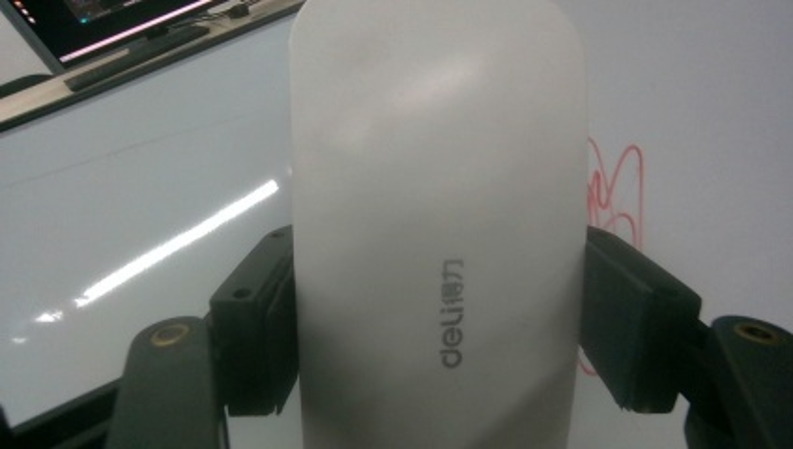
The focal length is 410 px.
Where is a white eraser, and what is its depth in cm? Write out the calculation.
Position in the image: (440, 225)
Edge pixels: (294, 224), (586, 224)
Apparent size = 586 − 294 = 292 px
True size ≈ 6.0 cm
Depth = focal length × true size / apparent size = 410 × 6.0 / 292 = 8.4 cm
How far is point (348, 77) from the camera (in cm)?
7.6
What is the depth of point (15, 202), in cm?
12.9
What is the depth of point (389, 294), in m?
0.080
